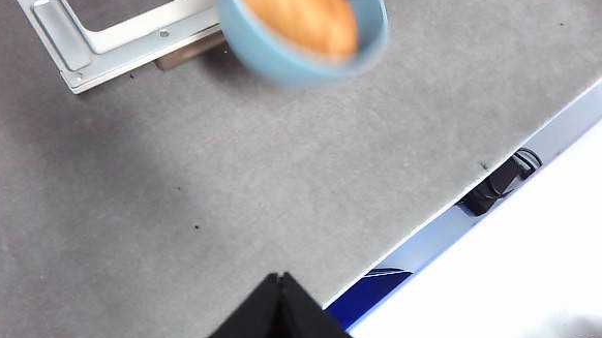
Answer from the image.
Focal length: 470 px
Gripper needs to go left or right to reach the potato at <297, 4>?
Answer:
right
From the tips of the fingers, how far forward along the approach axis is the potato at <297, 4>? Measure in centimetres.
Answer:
23.7 centimetres
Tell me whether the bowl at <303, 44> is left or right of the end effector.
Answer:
right
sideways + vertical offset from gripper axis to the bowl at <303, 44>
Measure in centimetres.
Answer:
1.6 centimetres right, 5.4 centimetres up
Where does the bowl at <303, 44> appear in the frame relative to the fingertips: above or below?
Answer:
above
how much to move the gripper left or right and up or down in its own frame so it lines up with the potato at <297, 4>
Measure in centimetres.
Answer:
1.1 centimetres right, 8.0 centimetres up
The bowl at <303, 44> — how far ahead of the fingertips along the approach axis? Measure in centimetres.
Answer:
22.7 centimetres
